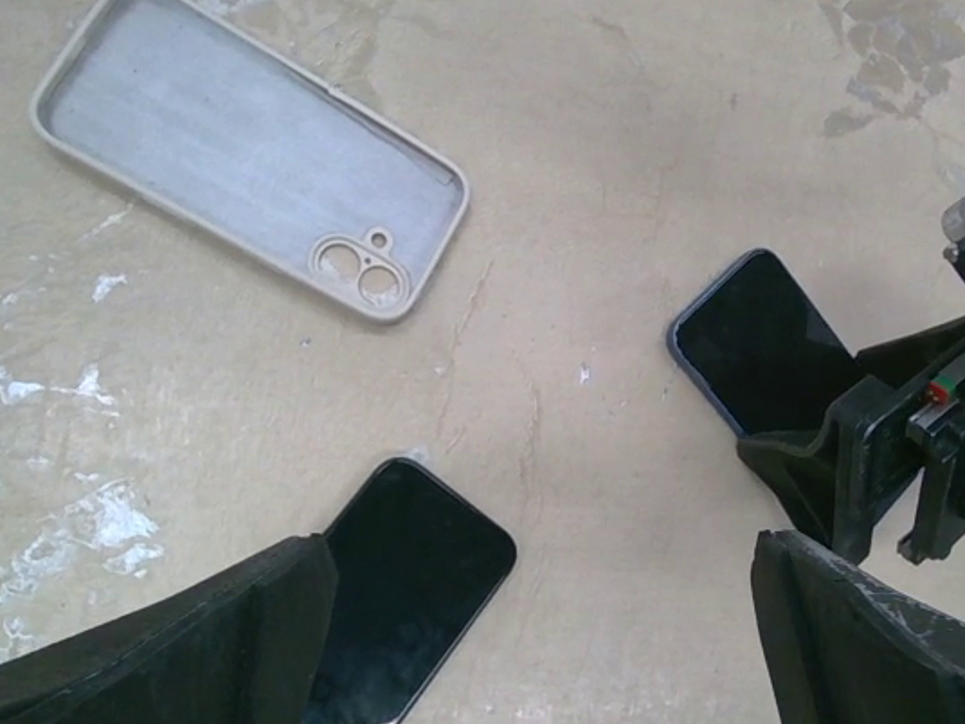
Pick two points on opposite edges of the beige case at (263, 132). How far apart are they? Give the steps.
Real size ≈ 7.6 cm
Edge pixels: (207, 229), (300, 69)
Size in the image = sqrt((300 - 207)^2 + (229 - 69)^2) = 185 px
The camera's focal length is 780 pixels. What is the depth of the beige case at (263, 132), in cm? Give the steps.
Depth = focal length * real size / size in the image = 780 * 7.6 / 185 = 32.0 cm
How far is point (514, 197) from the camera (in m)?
0.339
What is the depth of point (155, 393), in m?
0.292
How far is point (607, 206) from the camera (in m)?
0.353
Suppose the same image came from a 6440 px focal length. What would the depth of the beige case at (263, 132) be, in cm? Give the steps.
Depth = focal length * real size / size in the image = 6440 * 7.6 / 185 = 264.6 cm
